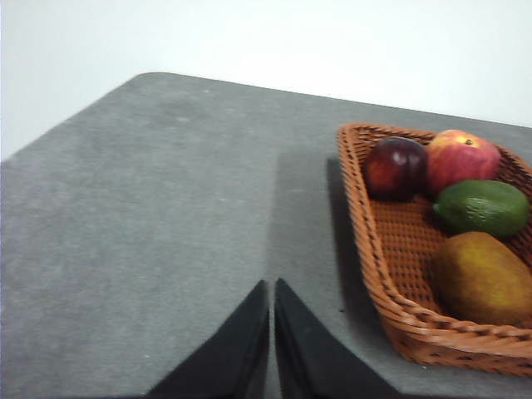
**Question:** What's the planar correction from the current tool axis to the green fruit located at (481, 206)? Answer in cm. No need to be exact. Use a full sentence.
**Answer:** Aligning the claw with the green fruit located at (481, 206) in gripper coordinates takes 18 cm right and 5 cm down.

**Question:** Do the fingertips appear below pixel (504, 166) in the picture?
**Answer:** Yes.

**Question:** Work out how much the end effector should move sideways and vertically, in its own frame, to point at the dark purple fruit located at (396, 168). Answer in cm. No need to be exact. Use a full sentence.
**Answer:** The in-plane displacement from the gripper axis to the dark purple fruit located at (396, 168) amounts to 12 cm right and 3 cm down.

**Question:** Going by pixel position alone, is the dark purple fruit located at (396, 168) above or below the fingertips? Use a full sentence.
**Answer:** The dark purple fruit located at (396, 168) appears above the fingertips in the photo.

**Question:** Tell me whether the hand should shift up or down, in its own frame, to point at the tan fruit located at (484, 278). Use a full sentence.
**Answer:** In the end effector's frame, the vertical direction toward the tan fruit located at (484, 278) is down.

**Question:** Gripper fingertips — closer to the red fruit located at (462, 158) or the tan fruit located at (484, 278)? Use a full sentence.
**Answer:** The hand is nearer to either the red fruit located at (462, 158) or the tan fruit located at (484, 278), and that one is the tan fruit.

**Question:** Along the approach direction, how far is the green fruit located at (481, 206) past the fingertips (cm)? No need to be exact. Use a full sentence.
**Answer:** The gripper's remaining advance to be level with the green fruit located at (481, 206) is 20 cm.

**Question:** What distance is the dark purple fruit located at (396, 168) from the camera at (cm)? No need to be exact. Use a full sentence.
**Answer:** From where the picture was taken, the dark purple fruit located at (396, 168) is about 36 cm away.

